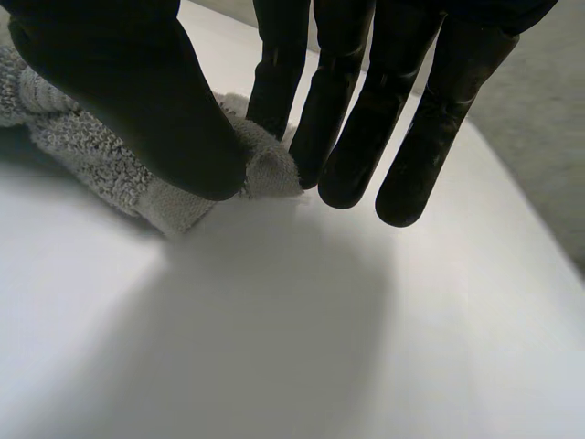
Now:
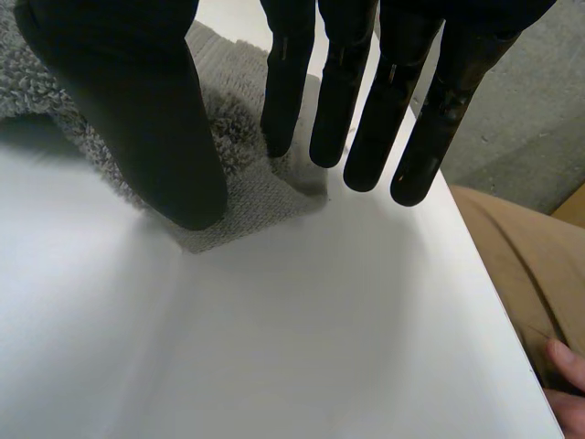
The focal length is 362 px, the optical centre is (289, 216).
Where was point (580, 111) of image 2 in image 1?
out of view
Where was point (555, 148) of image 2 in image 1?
out of view
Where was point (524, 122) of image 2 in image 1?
out of view
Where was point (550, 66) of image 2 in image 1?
out of view
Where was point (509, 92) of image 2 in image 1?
out of view
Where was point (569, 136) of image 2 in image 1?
out of view
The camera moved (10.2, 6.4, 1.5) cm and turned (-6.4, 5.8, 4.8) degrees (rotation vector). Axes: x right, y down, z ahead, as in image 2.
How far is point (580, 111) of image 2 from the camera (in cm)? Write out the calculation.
In image 1: out of view, so can't triangulate
Depth ~ 67.6 cm
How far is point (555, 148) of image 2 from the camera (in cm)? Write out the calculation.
In image 1: out of view, so can't triangulate
Depth ~ 73.2 cm
